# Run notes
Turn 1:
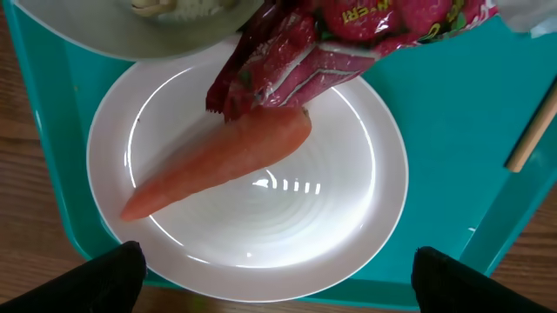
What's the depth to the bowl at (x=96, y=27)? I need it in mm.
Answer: around 114 millimetres
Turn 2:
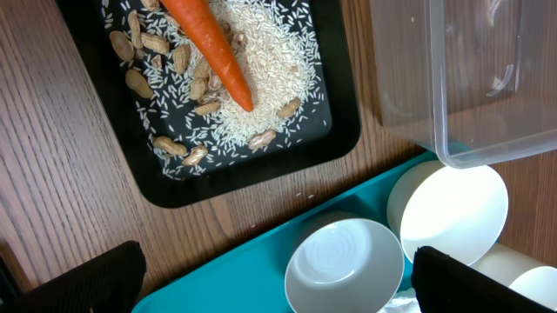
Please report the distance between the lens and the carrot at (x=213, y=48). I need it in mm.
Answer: around 208 millimetres
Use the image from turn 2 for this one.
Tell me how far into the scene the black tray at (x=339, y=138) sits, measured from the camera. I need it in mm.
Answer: around 263 millimetres
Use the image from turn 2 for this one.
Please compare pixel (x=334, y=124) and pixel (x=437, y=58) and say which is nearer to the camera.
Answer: pixel (x=437, y=58)
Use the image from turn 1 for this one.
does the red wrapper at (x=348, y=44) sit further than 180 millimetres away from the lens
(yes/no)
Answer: no
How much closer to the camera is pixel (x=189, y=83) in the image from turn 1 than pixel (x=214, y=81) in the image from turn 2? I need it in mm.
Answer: 78 millimetres
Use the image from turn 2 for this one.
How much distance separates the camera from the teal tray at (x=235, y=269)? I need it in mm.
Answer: around 296 millimetres
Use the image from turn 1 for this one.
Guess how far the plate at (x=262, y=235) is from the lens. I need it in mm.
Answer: around 205 millimetres
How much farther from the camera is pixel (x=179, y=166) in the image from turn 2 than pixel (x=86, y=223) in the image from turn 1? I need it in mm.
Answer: 62 millimetres
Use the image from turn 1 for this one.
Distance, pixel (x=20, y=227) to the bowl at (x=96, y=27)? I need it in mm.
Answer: around 193 millimetres
